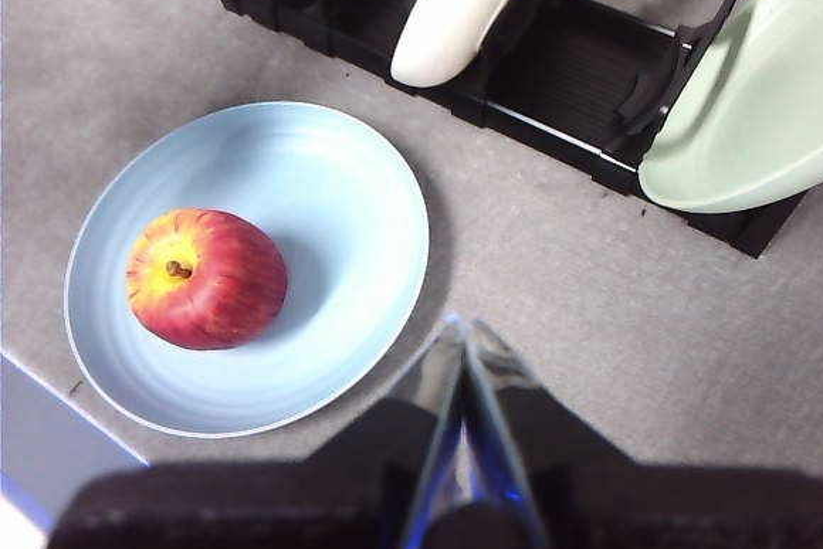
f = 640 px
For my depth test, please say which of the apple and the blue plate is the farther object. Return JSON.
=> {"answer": "blue plate"}
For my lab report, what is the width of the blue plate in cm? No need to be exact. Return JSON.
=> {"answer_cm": 20}
